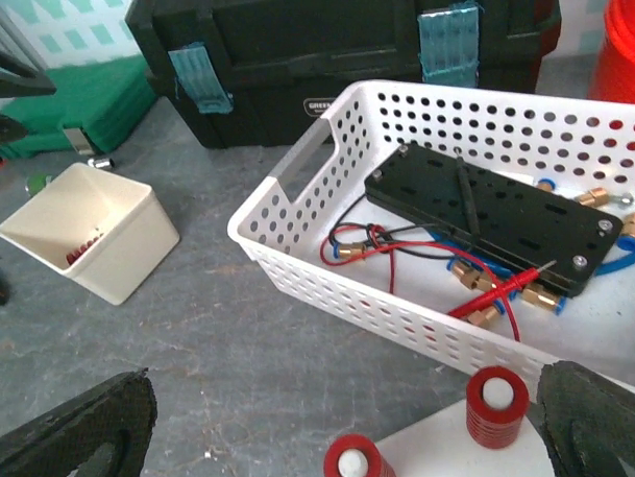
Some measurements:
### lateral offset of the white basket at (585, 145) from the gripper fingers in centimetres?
19.2 cm right.

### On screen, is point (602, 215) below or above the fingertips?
Above.

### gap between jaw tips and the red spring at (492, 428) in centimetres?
14.5 cm.

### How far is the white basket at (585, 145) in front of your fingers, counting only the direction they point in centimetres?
24.7 cm.

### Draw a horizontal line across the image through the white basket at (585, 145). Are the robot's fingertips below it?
Yes.

